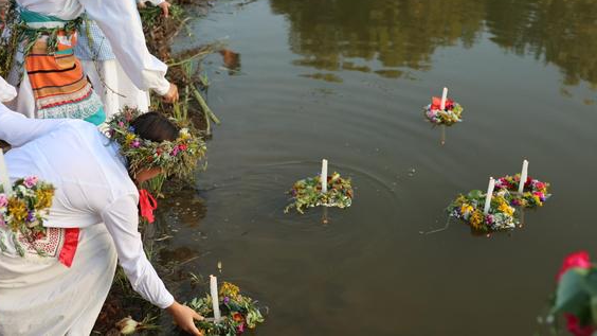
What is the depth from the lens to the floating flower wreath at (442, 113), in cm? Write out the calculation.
Opposite edges: (423, 111), (463, 111)
Actual span parallel to the image plane ≈ 34.0 cm
Span in the image = 463 − 423 = 40 px
Focal length ≈ 730 px
Distance = focal length × actual span ÷ span in the image = 730 × 34.0 ÷ 40 = 620.5 cm
